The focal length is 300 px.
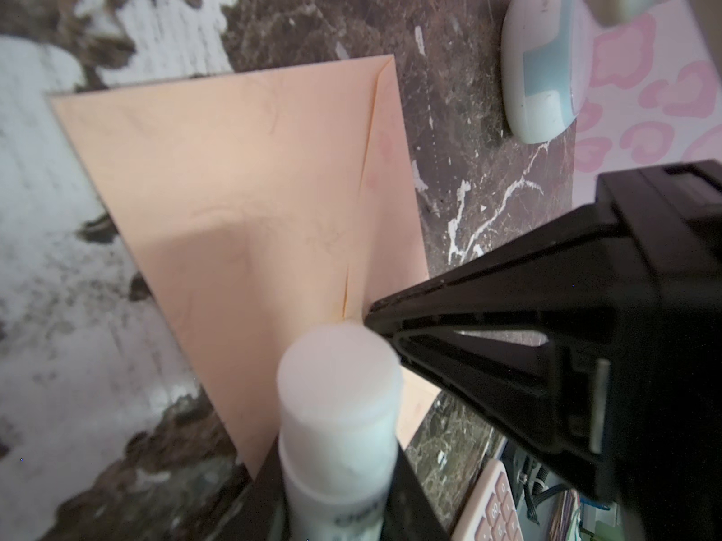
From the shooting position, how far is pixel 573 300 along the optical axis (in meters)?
0.068

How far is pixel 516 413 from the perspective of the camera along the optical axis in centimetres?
9.8

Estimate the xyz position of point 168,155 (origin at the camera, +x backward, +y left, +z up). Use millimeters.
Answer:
(-63, 43, 24)

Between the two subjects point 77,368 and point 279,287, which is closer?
point 77,368

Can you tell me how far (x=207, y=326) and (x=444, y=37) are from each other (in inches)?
6.58

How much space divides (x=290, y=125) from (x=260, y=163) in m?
0.016

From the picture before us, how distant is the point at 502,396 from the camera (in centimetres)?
10.3

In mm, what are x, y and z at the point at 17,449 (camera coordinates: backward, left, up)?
(-49, 61, -30)

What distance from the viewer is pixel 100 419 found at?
0.058 meters

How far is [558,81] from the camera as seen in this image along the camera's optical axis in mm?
202

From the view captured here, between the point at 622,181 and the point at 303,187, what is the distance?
94 mm

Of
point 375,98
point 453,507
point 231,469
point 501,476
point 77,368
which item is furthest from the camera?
point 501,476

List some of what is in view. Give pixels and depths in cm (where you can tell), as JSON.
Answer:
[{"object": "envelope", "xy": [250, 211], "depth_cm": 7.9}, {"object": "white glue stick", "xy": [339, 411]}]

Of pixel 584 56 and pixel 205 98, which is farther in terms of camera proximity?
pixel 584 56

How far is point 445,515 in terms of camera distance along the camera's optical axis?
0.685 ft

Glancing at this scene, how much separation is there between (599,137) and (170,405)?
2.201 feet

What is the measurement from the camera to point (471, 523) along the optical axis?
0.220 meters

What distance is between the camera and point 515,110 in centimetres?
21.9
